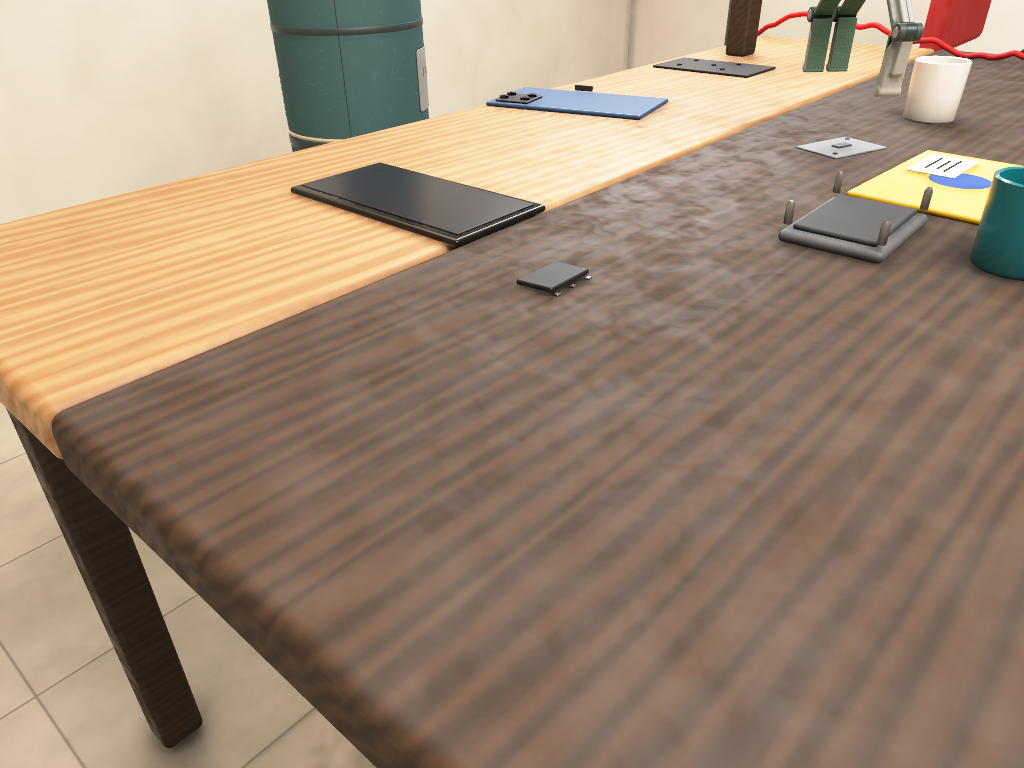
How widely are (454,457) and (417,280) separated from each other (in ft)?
0.865

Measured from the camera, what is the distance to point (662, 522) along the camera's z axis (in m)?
0.392

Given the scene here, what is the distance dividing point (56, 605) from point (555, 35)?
2815mm

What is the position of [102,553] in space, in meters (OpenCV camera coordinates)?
(-0.491, 0.203, 0.892)

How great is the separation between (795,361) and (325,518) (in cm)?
34.2

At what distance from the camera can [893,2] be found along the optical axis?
0.857 m

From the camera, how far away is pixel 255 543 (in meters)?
0.383

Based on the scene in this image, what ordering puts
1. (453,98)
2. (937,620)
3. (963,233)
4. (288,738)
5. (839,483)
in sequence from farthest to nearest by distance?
(453,98)
(288,738)
(963,233)
(839,483)
(937,620)

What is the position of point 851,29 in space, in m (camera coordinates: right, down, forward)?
(0.464, -0.484, 1.015)

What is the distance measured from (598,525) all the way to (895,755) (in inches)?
6.38

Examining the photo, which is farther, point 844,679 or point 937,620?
point 937,620

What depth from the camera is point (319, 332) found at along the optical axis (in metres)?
0.581

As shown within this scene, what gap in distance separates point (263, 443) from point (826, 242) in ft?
1.756

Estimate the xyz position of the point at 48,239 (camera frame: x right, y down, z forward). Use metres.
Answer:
(-0.477, -0.149, 0.765)

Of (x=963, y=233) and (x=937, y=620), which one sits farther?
(x=963, y=233)

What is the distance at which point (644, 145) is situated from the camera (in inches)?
41.18

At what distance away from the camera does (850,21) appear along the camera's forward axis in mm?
1010

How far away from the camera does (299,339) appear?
22.49 inches

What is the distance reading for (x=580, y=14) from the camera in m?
3.242

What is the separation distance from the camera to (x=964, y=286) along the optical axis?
0.634m

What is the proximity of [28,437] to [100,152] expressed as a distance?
1.490 metres

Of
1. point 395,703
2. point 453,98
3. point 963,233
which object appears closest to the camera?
point 395,703

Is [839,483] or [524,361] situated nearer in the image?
[839,483]
